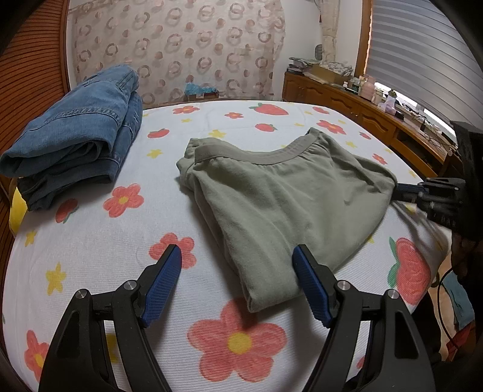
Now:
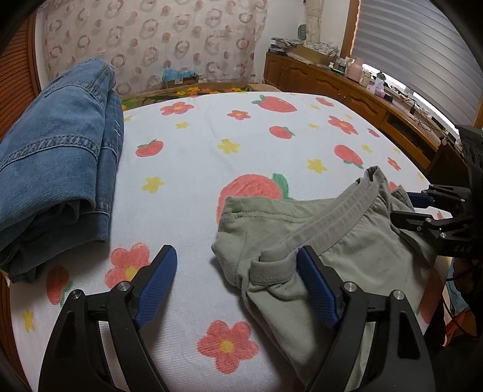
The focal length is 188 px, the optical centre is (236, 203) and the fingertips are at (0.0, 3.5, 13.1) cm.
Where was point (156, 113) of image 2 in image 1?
[169, 112]
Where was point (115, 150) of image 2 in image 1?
[132, 129]
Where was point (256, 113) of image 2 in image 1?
[249, 114]
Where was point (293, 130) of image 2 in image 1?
[277, 126]
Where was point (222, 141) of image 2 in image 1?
[212, 131]
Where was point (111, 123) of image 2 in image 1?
[131, 112]
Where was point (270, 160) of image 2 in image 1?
[247, 143]
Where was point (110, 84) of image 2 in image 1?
[134, 85]
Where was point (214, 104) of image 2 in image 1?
[216, 108]
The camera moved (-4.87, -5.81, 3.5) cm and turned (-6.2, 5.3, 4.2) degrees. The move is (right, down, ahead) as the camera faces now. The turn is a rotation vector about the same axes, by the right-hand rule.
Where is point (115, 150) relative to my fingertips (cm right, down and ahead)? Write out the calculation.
In image 1: (132, 129)
Lens distortion: too large to triangulate
Estimated depth ≈ 15.2 cm
Right of the camera ≈ -12.0 cm
Down from the camera ≈ -5.2 cm
From the fingertips = (right, down, depth) − fingertips = (-12.0, -5.2, 15.2) − (0.0, 3.5, 13.1) = (-12.0, -8.7, 2.1) cm
If I closed now, would that point be between the fingertips? no
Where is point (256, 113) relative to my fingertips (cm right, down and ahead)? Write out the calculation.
In image 1: (249, 114)
Lens distortion: small
Corrected for the turn = (249, 114) rotated by (6.2, -5.3, -4.2) degrees = (224, 88)
Shift in x = 224 − 256 = -32 px
Pixels from centre = 224 − 236 = -12 px
Depth = (focal length × move right − pixels from centre × move ahead) ÷ shift = (188 × (-4.87) − (-12) × 3.5) ÷ (-32) = (-915.56 − (-42)) ÷ (-32) = -873.56 ÷ (-32) = 27.3 cm
Right of the camera ≈ 3.2 cm
Down from the camera ≈ -14.2 cm
From the fingertips = (right, down, depth) − fingertips = (3.2, -14.2, 27.3) − (0.0, 3.5, 13.1) = (3.2, -17.7, 14.2) cm
If I closed now, would that point be between the fingertips? no
